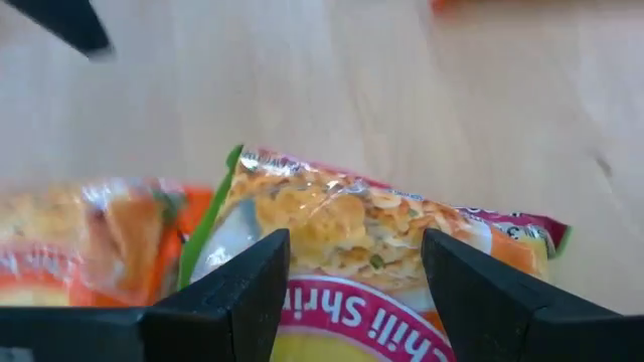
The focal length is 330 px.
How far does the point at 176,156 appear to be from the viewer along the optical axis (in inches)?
6.93

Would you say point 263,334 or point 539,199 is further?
point 539,199

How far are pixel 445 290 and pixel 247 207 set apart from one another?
0.076 m

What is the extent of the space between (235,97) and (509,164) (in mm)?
137

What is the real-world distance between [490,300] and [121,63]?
0.229 metres

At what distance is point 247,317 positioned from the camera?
6.6 centimetres

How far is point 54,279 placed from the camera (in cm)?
13.3

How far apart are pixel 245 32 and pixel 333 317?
15.6 centimetres

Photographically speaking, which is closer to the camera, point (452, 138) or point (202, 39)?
point (452, 138)

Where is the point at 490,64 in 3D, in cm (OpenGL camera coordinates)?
(7.5, 5.4, -14.7)

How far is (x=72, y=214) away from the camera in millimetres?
141

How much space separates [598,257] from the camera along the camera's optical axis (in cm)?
12.4

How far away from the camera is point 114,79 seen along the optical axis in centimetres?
19.7

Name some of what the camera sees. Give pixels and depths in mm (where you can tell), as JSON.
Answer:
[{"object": "orange packet", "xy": [91, 241]}, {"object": "green-pink packet", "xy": [382, 226], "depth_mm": 114}]

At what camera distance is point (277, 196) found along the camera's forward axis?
0.125 m

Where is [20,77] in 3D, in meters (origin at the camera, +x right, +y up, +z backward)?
(-0.204, 0.071, -0.216)

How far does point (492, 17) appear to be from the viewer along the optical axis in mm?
151

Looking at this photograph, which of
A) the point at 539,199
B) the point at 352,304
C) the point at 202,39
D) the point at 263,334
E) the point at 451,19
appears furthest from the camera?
the point at 202,39
